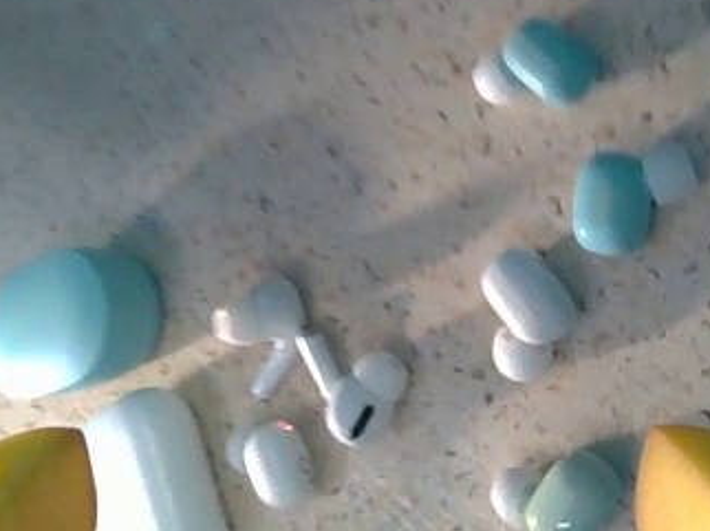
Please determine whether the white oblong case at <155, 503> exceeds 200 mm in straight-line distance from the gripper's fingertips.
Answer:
No
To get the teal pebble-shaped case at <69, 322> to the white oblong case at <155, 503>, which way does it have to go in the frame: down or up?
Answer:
Down
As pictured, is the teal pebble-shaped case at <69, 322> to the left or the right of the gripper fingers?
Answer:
Left
